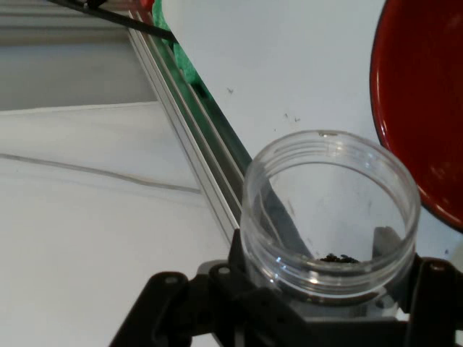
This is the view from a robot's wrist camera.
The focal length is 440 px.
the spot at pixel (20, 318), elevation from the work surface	0.289 m
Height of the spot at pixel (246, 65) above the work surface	0.000 m
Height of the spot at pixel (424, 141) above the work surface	0.043 m
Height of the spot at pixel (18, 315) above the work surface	0.291 m
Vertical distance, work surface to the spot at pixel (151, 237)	0.102 m
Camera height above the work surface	0.241 m
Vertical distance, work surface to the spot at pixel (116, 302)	0.174 m
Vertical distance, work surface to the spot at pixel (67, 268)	0.225 m
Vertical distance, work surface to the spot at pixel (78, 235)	0.202 m
